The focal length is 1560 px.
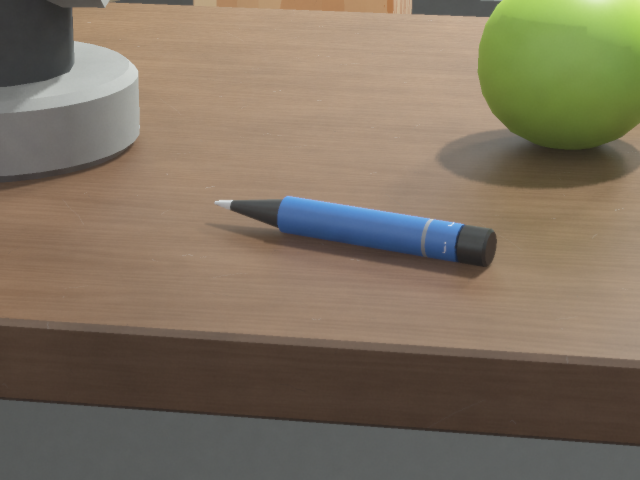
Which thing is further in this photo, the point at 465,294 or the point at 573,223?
the point at 573,223

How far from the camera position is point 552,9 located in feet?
2.216

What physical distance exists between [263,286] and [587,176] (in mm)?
192

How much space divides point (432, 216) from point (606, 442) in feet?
0.493

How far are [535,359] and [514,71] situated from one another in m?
0.219

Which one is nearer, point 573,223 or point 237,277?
point 237,277

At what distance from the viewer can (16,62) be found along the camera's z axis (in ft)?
2.195

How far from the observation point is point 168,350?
0.509 meters

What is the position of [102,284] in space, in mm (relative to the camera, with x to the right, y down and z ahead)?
(-76, 16, 546)

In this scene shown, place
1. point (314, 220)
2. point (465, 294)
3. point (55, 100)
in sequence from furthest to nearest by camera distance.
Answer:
point (55, 100)
point (314, 220)
point (465, 294)

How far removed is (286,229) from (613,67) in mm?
174

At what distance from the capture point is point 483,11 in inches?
198.18

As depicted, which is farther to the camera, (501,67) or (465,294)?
(501,67)

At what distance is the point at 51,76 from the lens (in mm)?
684

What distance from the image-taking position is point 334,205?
1.926 feet

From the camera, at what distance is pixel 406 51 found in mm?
905

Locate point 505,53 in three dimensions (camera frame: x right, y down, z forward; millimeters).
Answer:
(81, -82, 684)

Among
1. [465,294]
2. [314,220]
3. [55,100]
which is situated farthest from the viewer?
[55,100]

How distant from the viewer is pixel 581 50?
668 millimetres

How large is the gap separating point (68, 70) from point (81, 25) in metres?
0.277

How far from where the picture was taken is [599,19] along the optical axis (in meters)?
0.671

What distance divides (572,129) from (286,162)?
4.99 inches

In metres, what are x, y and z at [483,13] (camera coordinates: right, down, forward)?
(0.525, -0.728, 5.002)
